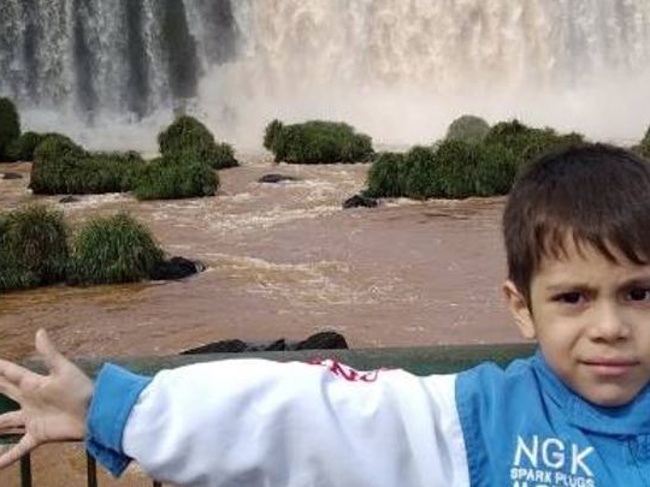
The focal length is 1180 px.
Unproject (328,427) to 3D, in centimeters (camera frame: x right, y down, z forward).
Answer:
(1, 25, 161)

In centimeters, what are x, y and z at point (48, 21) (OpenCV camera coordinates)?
(-736, -600, 3290)

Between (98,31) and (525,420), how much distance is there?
32877 mm

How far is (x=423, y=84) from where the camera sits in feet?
117

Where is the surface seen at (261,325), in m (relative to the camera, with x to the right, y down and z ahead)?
(-0.56, 0.74, 10.78)

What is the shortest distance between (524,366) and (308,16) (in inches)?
1318

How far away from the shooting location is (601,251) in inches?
65.3

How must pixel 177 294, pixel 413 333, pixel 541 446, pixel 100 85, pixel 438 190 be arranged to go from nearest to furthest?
pixel 541 446
pixel 413 333
pixel 177 294
pixel 438 190
pixel 100 85

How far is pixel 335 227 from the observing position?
17.3 metres

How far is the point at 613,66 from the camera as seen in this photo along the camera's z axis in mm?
36923

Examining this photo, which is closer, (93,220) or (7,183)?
(93,220)

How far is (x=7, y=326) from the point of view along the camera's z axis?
36.5ft

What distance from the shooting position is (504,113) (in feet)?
117

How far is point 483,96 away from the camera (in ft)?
118

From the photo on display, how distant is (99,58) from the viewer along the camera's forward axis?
110 ft

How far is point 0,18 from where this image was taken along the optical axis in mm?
32912

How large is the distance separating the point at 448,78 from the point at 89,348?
2703cm

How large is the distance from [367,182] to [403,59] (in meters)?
14.4

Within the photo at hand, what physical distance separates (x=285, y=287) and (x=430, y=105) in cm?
2365

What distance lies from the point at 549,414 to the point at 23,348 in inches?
350

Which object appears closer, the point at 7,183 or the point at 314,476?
the point at 314,476

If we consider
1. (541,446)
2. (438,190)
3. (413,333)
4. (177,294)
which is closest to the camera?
(541,446)

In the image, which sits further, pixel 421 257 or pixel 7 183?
pixel 7 183
